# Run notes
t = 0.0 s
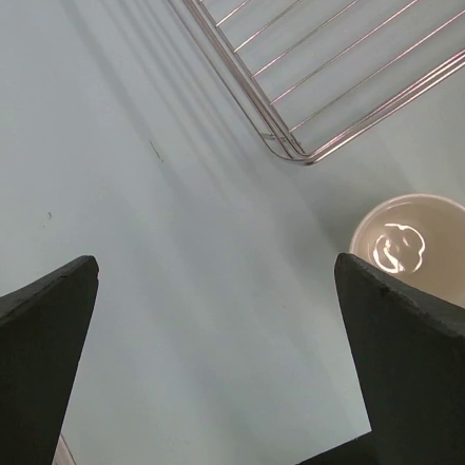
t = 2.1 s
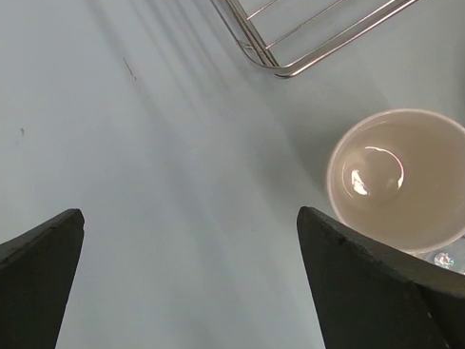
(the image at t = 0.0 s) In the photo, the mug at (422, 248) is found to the right of the gripper.
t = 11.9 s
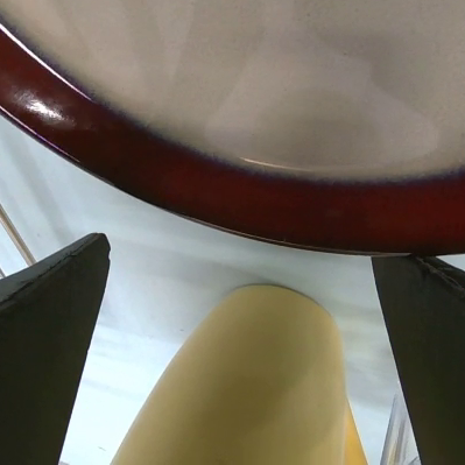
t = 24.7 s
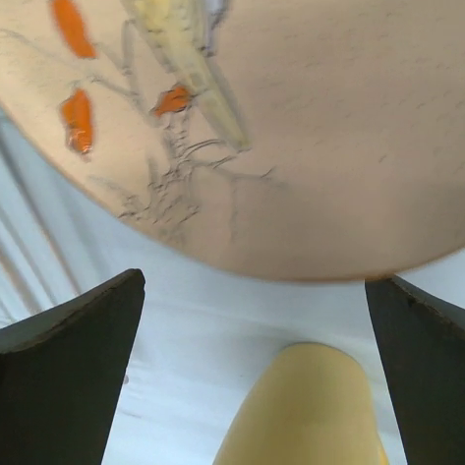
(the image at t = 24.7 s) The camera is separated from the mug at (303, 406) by 177 mm.
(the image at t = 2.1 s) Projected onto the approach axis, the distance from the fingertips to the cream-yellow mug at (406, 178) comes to 85 mm.
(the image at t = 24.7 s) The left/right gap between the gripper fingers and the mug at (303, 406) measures 25 mm to the right.
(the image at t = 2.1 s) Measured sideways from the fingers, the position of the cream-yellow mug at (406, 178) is 161 mm to the right.
